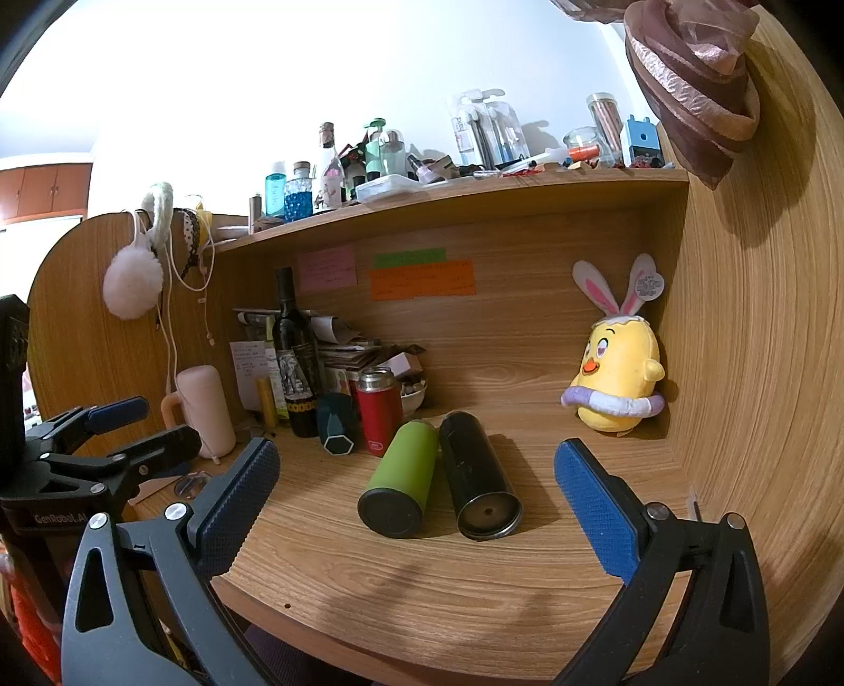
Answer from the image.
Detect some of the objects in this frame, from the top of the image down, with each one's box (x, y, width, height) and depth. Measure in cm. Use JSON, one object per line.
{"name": "small blue box", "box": [621, 115, 43, 51], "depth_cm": 28.6}
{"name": "blue glass bottle", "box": [265, 161, 21, 56], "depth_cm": 54.4}
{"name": "blue glass bottle", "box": [284, 161, 29, 61], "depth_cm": 45.3}
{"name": "yellow plush toy", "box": [561, 254, 104, 180], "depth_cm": 38.4}
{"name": "orange paper note", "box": [370, 260, 106, 41], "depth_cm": 59.1}
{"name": "dark wine bottle", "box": [273, 268, 47, 169], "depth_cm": 51.7}
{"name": "red thermos", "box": [356, 368, 47, 89], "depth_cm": 44.3}
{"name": "black tumbler", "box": [439, 411, 84, 130], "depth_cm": 28.0}
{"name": "green tumbler", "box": [358, 420, 80, 118], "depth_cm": 28.6}

